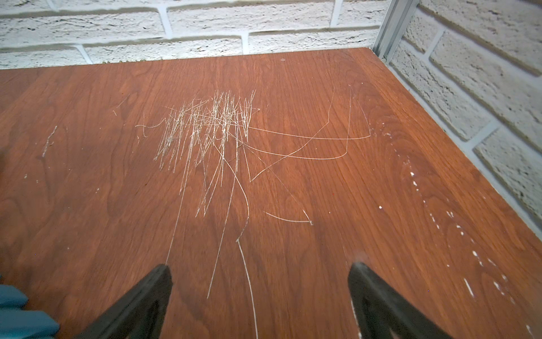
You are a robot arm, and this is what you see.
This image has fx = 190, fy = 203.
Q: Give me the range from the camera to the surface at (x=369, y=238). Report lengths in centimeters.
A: Maybe 17 centimeters.
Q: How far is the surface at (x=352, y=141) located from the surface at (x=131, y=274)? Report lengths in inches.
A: That's roughly 10 inches.
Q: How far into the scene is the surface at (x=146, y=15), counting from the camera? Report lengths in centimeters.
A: Around 33 centimeters.
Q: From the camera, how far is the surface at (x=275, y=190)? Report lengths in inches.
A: I'd estimate 8 inches.
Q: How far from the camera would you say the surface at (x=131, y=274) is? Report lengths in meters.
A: Around 0.15 meters.
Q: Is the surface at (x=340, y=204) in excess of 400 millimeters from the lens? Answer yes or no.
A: no
